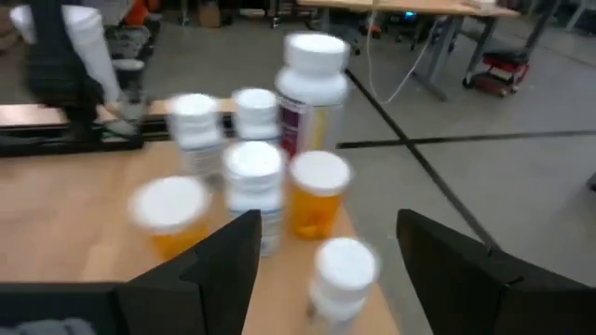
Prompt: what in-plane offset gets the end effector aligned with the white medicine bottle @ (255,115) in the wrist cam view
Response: 1.9 inches to the left; 0.3 inches up

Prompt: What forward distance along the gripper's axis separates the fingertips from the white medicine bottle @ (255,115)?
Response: 6.2 inches

